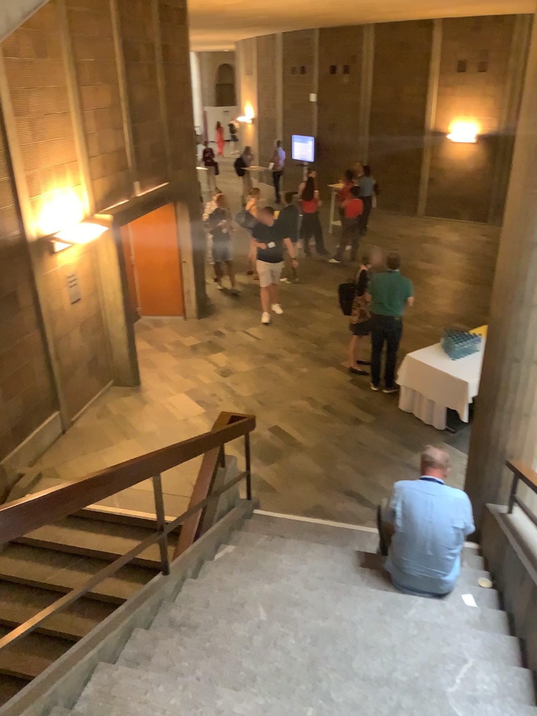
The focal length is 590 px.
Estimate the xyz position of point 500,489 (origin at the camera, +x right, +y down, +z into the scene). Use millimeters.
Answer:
(1747, 1043, 4445)

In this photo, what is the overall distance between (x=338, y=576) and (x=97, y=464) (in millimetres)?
2049

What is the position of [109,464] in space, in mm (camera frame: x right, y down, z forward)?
(-683, 493, 2562)

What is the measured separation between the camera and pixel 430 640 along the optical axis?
3109 millimetres

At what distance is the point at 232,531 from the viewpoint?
4.52 metres

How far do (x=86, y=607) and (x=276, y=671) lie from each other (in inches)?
36.9

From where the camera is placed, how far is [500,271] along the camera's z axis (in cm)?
430

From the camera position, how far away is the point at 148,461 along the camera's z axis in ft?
9.55

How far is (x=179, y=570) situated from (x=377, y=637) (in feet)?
4.00

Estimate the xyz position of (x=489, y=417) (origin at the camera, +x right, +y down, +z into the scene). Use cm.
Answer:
(172, 52, 461)

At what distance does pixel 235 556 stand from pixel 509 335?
2.49 meters

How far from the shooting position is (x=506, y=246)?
4211 mm

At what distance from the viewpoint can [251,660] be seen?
110 inches

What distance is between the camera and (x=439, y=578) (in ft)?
12.1

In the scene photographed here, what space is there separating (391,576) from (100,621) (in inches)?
74.5

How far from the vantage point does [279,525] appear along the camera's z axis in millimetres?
4754

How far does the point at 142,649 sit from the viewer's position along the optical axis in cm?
275
